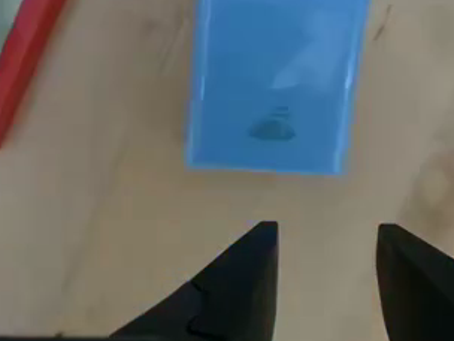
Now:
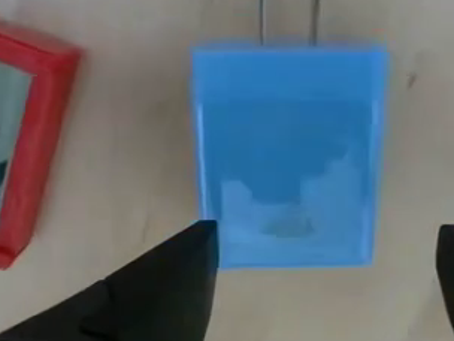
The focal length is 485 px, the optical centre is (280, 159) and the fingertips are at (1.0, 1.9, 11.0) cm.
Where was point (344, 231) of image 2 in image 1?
[319, 140]
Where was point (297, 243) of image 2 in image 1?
[277, 147]
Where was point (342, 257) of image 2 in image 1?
[316, 166]
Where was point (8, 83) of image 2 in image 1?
out of view
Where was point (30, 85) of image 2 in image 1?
out of view
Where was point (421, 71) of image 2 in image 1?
[389, 24]
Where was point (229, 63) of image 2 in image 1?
out of view
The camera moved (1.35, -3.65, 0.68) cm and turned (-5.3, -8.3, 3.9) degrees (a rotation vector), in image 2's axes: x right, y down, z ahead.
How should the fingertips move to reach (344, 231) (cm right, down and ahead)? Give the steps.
Same point in image 1: (319, 140)
Lens distortion: small
Corrected for the turn = (319, 140) rotated by (5.3, 8.3, -3.9) degrees = (389, 89)
Parallax in y = 89 - 231 = -142 px
Pixels from centre = 89 - 159 = -70 px
Depth = (focal length * move down - pixels from centre * move ahead) / parallax = (485 * (-3.65) - (-70) * 0.68) / (-142) = (-1770.25 - (-47.6)) / (-142) = -1722.65 / (-142) = 12.1 cm
Right of the camera = (x - centre x) * depth / focal length = (344 - 280) * 12.1 / 485 = 1.6 cm
Down from the camera = (y - centre y) * depth / focal length = (231 - 159) * 12.1 / 485 = 1.8 cm
From the fingertips = (right, down, depth) - fingertips = (1.6, 1.8, 12.1) - (1.0, 1.9, 11.0) = (0.6, -0.1, 1.1) cm
Would closing now pinch that exact spot? maybe
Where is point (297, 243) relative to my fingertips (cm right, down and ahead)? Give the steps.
Same point in image 1: (277, 147)
Lens distortion: small
Corrected for the turn = (277, 147) rotated by (5.3, 8.3, -3.9) degrees = (346, 99)
Parallax in y = 99 - 243 = -144 px
Pixels from centre = 99 - 159 = -60 px
Depth = (focal length * move down - pixels from centre * move ahead) / parallax = (485 * (-3.65) - (-60) * 0.68) / (-144) = (-1770.25 - (-40.8)) / (-144) = -1729.45 / (-144) = 12.0 cm
Right of the camera = (x - centre x) * depth / focal length = (297 - 280) * 12.0 / 485 = 0.4 cm
Down from the camera = (y - centre y) * depth / focal length = (243 - 159) * 12.0 / 485 = 2.1 cm
From the fingertips = (right, down, depth) - fingertips = (0.4, 2.1, 12.0) - (1.0, 1.9, 11.0) = (-0.6, 0.2, 1.0) cm
Would closing now pinch that exact spot? maybe
